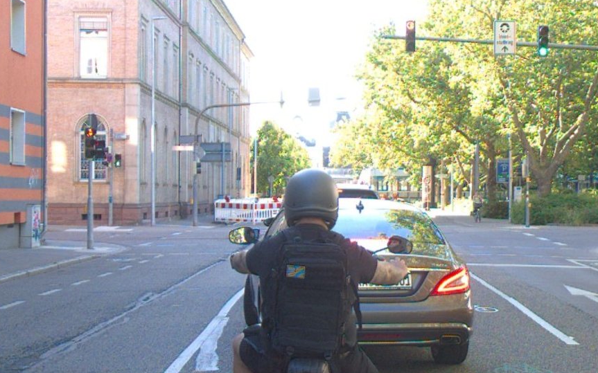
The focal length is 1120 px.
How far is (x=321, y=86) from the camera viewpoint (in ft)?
171

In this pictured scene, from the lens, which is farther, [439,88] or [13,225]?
[439,88]

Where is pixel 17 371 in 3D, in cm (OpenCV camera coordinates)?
(-247, 156, 1002)

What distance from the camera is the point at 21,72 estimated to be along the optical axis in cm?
2939

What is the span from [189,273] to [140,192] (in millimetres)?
27462

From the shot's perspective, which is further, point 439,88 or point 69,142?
point 439,88

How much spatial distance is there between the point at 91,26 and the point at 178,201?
1376 cm

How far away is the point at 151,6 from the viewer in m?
51.9

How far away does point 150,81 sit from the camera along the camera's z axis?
5180cm

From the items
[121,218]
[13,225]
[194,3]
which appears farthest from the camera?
[194,3]

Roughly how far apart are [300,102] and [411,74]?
25268mm

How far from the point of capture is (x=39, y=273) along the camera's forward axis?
22.5m

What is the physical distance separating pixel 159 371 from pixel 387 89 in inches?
2662

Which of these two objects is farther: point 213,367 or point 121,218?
point 121,218

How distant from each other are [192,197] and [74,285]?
44.7m

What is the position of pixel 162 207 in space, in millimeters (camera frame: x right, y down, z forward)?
(-6598, 992, 54848)

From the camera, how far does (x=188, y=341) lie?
11685 millimetres

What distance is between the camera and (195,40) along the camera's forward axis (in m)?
64.8

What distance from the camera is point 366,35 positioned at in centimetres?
7515

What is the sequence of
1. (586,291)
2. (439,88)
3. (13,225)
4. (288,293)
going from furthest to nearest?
(439,88) → (13,225) → (586,291) → (288,293)

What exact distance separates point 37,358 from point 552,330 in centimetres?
554

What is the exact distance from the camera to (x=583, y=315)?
46.2ft

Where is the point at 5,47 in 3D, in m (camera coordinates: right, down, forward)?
(-7.22, -3.28, 28.12)
